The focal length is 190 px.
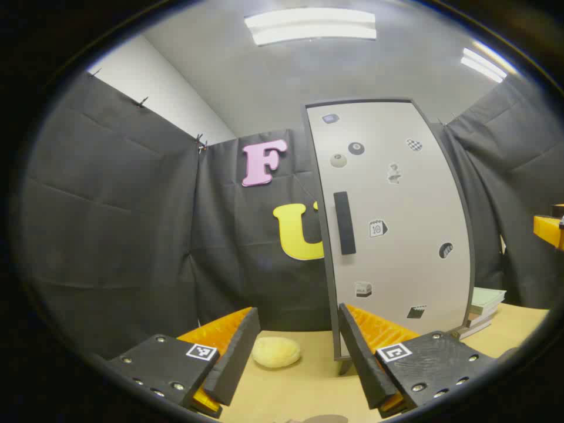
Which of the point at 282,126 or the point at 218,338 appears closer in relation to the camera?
the point at 218,338

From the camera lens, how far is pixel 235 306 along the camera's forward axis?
35.16 inches

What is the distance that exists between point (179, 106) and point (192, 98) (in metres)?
0.37

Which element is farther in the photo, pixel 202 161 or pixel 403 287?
pixel 202 161

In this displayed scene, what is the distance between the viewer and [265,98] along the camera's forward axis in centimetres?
200.4

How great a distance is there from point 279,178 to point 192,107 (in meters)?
1.61

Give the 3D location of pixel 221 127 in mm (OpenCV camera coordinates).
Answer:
(-880, -1338, 2307)

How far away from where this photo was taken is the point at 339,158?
0.46 meters

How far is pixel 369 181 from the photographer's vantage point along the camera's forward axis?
426 millimetres

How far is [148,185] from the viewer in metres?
0.82

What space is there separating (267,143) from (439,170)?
3.382 ft

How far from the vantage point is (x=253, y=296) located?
34.84 inches

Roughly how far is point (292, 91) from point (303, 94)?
151 millimetres

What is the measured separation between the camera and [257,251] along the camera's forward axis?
938mm

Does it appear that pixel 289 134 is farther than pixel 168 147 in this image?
Yes

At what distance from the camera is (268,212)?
3.262 feet

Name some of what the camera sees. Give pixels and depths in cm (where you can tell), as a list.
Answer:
- tall pale grey cabinet door (395, 230): 38.2 cm
- light wooden table (301, 388)
- dark vertical handle (344, 223): 41.4 cm

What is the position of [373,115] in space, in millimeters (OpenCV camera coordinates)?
(283, -353, 475)
